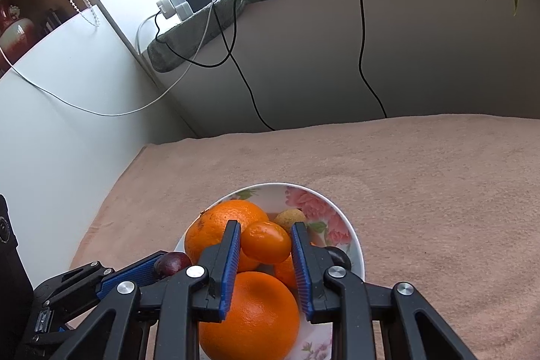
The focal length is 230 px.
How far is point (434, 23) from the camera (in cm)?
20.9
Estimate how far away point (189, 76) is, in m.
0.476
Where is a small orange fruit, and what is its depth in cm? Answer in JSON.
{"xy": [264, 241], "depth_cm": 11.6}
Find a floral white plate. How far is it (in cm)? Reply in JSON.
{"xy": [329, 228], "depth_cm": 16.8}
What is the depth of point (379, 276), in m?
0.146
